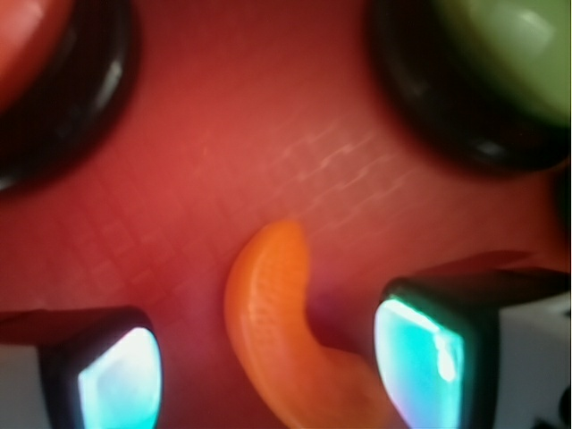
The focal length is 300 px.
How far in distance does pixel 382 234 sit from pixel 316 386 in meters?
0.045

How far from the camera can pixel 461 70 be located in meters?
0.068

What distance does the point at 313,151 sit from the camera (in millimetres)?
86

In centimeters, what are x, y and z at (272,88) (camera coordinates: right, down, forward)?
(0.0, -3.8, 8.6)

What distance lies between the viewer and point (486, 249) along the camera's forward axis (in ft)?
0.287

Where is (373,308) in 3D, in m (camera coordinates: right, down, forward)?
(0.029, 0.026, 0.084)

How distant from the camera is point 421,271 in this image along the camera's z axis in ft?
0.281

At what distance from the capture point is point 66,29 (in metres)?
0.060

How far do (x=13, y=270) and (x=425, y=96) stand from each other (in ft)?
0.408

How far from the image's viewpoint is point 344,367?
73 mm

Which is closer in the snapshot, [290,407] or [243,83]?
[290,407]

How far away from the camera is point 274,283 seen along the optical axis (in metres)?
0.068

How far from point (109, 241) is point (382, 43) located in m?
0.095

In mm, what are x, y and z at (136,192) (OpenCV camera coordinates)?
(-38, -7, 81)

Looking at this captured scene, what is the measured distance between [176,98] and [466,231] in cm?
9.5

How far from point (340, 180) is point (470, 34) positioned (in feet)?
0.152

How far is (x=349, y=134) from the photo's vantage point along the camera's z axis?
8.7 cm

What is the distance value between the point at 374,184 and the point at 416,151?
0.017m

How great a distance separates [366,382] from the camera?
74 millimetres

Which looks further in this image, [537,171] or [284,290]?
[537,171]

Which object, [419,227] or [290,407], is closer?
[290,407]
